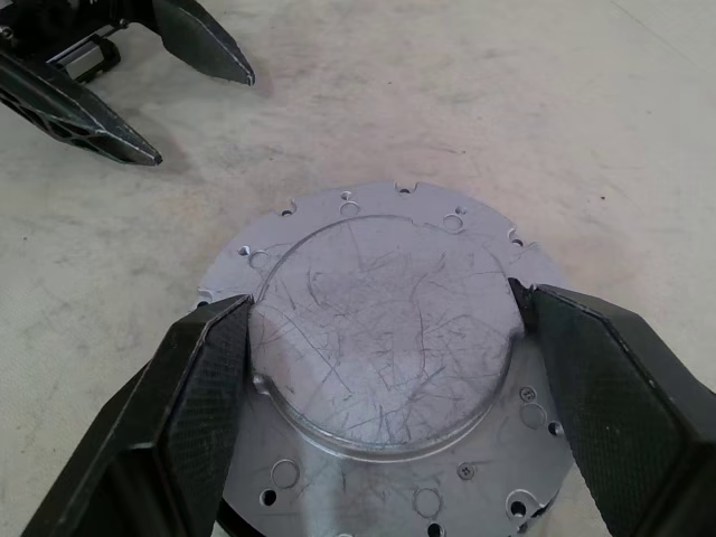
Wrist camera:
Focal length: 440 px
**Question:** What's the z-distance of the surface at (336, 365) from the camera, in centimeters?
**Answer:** 8.9 cm

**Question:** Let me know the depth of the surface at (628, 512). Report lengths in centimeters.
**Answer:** 6.4 cm

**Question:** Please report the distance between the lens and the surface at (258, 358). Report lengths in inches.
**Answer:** 3.6 in

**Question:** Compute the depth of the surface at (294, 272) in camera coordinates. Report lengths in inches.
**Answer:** 4.1 in

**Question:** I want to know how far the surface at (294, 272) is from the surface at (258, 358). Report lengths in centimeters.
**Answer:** 2.2 cm

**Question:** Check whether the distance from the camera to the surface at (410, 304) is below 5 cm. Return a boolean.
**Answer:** false

